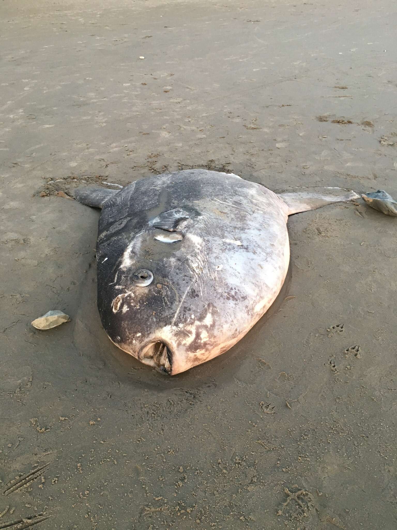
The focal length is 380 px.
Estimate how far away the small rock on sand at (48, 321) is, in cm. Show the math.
Edge pixels: (34, 327), (65, 313)
Real span: about 26.3 cm
Span in pixels = sqrt((65 - 34)^2 + (327 - 313)^2) = 34 px
Distance = focal length * real span / span in pixels = 380 * 26.3 / 34 = 293.9 cm
